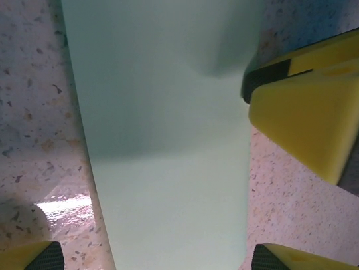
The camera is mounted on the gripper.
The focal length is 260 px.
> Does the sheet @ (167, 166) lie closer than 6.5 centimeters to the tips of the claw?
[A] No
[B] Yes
B
